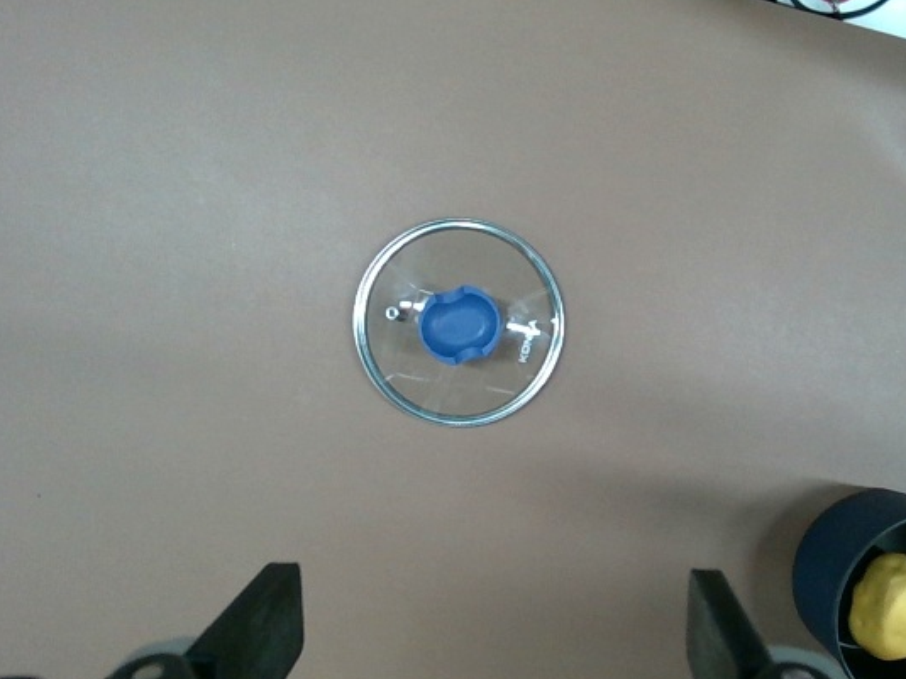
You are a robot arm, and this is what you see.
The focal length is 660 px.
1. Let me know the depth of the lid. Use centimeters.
55.7 centimeters.
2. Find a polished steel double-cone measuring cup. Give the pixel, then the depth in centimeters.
The camera can't see the polished steel double-cone measuring cup from here.
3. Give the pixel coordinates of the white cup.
This image doesn't seem to have a white cup in it.
